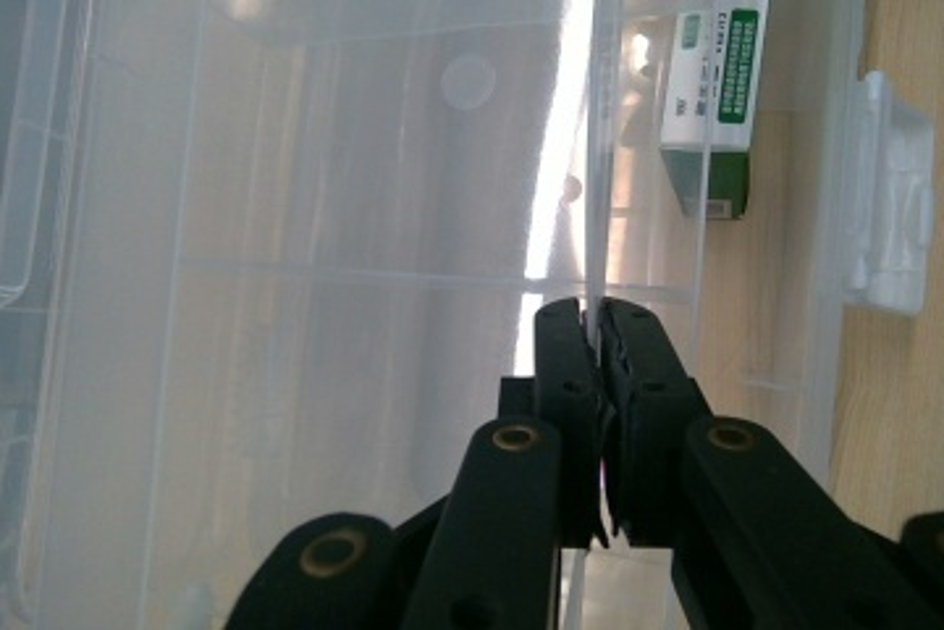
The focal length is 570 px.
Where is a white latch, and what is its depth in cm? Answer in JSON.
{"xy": [892, 290], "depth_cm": 19.1}
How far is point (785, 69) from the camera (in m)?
0.259
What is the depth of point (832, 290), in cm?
16.4
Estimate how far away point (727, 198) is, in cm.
22.7
